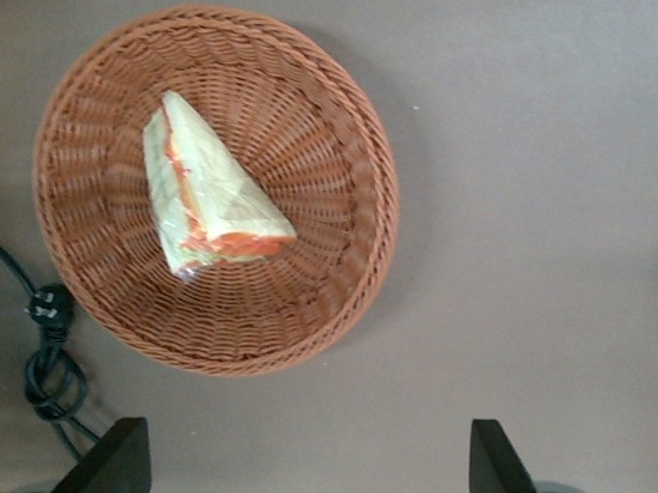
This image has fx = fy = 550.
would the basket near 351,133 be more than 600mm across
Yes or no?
no
